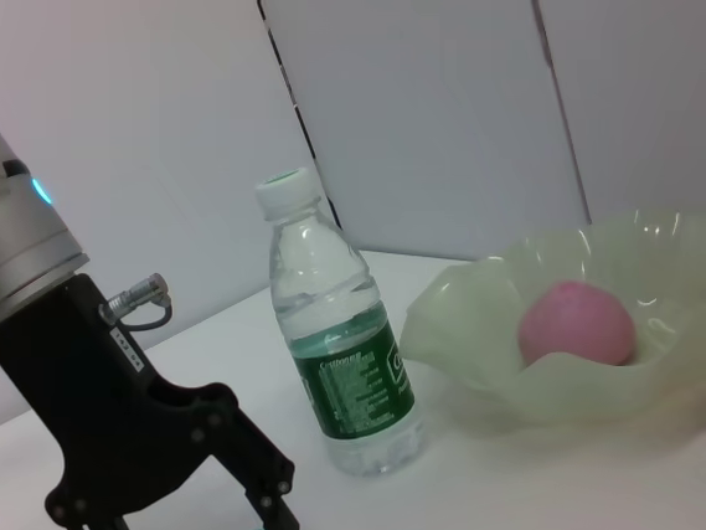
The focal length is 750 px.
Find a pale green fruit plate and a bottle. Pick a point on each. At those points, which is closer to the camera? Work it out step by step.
Pale green fruit plate: pixel (644, 257), depth ≈ 50.3 cm
Bottle: pixel (329, 309), depth ≈ 40.4 cm
Comparison: 40.4 < 50.3
Answer: bottle
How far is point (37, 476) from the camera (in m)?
0.619
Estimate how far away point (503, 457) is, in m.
0.413
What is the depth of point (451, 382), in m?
0.515
